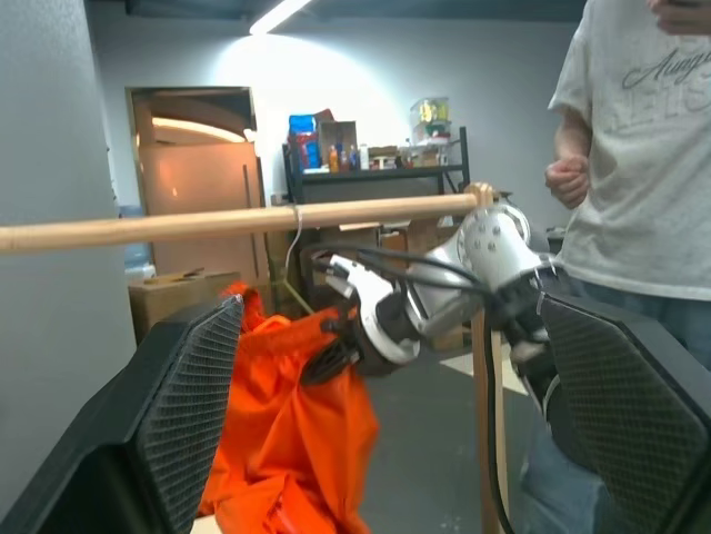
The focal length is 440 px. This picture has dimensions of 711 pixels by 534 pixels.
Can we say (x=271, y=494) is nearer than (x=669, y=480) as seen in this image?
No

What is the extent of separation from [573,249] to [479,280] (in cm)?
58.8

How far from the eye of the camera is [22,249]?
0.437 metres

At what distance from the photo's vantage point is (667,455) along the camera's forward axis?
0.062 metres

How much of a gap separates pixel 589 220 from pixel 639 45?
11.18 inches

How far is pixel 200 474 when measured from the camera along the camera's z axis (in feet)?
0.250

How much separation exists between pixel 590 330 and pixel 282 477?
1.333ft

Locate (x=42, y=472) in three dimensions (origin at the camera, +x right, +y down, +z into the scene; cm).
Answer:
(-4.0, 2.6, 5.5)

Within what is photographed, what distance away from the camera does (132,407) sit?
0.201ft

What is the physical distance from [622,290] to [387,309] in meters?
0.549

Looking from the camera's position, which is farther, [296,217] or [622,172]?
[622,172]

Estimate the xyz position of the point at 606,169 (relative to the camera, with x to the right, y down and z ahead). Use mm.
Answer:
(427, -168, 739)

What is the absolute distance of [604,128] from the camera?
0.742 meters

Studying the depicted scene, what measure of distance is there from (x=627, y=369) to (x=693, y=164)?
71.6 cm

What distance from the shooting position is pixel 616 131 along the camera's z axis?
0.722 m

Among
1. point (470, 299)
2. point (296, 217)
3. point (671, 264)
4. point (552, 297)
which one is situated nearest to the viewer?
point (552, 297)

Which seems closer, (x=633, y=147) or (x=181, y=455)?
(x=181, y=455)

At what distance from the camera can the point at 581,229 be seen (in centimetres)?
79.1

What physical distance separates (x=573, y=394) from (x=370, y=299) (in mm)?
281

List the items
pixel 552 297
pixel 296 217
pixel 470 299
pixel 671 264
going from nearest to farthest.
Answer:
pixel 552 297, pixel 470 299, pixel 296 217, pixel 671 264

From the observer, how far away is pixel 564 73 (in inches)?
32.35

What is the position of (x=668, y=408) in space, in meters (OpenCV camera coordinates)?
(0.045, 0.020, 0.062)

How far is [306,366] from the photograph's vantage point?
42.2cm
